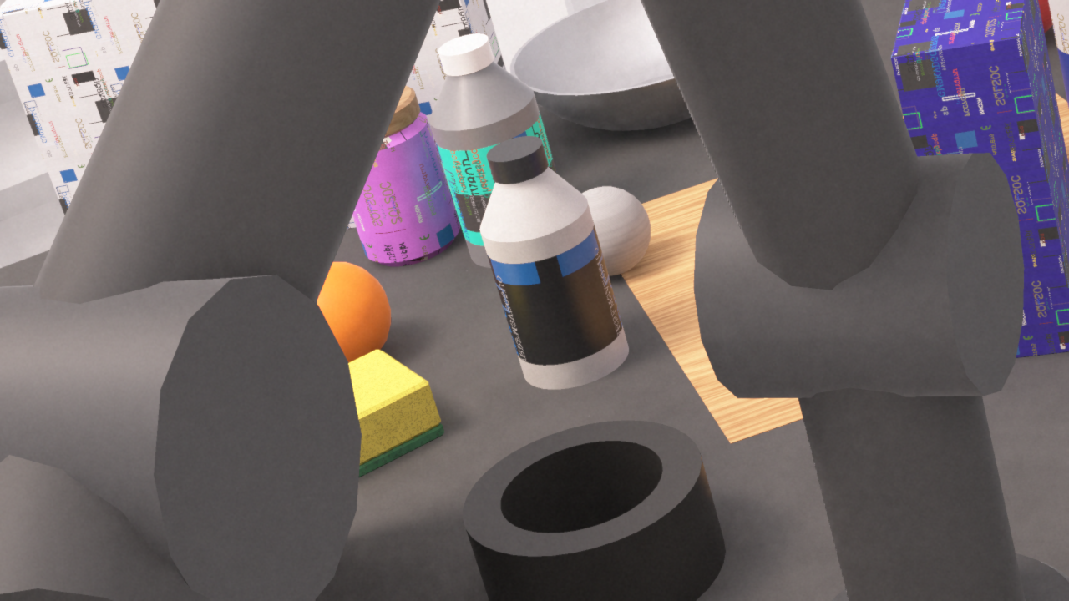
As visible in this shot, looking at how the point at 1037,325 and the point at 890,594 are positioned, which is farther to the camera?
the point at 1037,325

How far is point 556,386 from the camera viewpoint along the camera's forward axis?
4.289ft

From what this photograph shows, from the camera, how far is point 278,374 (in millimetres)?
605

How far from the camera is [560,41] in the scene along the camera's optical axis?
1675 millimetres

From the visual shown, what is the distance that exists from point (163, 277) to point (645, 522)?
0.502 metres

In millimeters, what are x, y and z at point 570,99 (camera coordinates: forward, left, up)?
(1552, -23, 127)

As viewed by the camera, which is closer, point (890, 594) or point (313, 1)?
point (313, 1)

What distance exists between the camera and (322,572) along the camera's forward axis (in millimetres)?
620

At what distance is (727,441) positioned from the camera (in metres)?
1.212

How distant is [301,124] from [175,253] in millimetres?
46

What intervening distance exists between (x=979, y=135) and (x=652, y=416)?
8.84 inches

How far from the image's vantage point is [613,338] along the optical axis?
130.7 centimetres

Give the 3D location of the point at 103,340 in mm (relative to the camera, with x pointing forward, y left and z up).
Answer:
(582, 102, -9)

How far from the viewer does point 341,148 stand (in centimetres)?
62.4

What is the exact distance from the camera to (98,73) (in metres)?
1.555

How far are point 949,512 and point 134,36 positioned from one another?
787 mm
